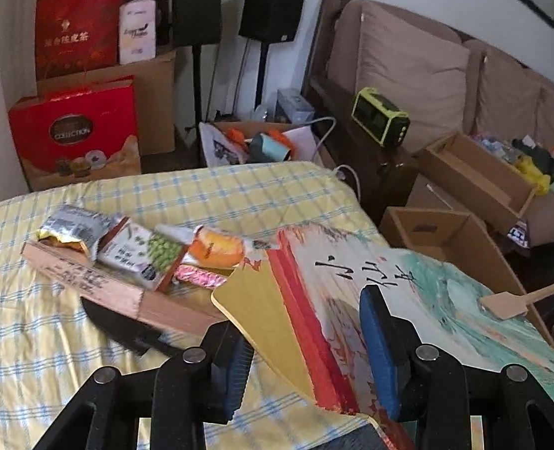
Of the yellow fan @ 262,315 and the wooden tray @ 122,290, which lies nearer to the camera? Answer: the yellow fan
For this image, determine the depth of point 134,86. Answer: about 63.5 centimeters
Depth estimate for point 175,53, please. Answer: about 68.6 centimeters
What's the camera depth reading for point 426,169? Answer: about 88.3 centimeters
